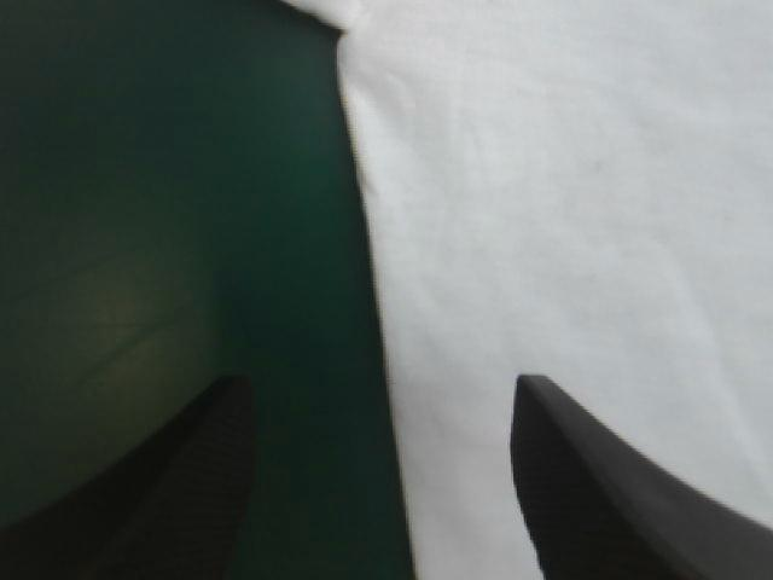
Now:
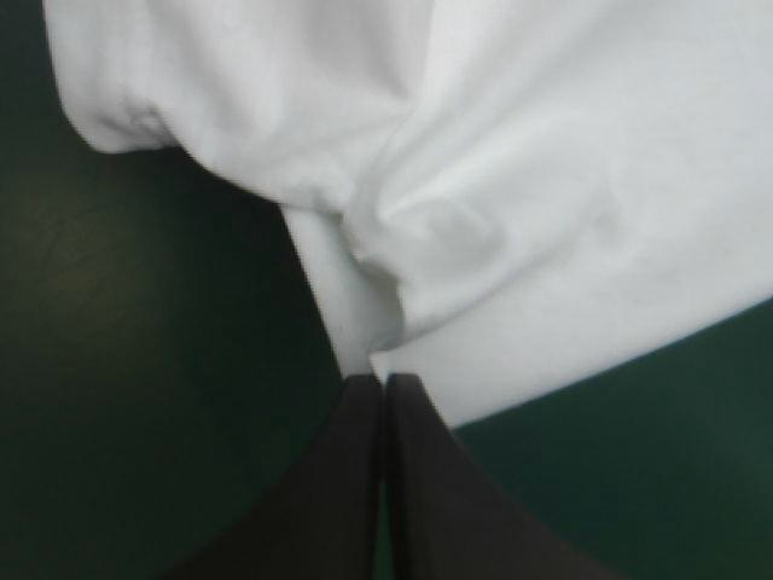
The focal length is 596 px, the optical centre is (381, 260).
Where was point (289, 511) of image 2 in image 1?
on the gripper
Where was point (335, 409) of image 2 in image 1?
on the gripper
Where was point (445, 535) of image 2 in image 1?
on the gripper
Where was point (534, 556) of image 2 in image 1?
on the gripper
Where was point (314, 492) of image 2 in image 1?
on the gripper
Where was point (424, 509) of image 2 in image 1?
on the gripper
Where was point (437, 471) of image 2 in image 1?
on the gripper
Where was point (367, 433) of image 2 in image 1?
on the gripper
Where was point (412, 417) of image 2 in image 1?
on the gripper
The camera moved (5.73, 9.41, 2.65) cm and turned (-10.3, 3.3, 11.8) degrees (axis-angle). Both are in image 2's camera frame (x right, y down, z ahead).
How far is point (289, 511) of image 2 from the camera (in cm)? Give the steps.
In image 1: it moves with the camera, so can't triangulate
Depth by eye ≈ 7.1 cm
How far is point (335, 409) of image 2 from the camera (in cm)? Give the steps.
In image 1: it moves with the camera, so can't triangulate
Depth by eye ≈ 10.1 cm
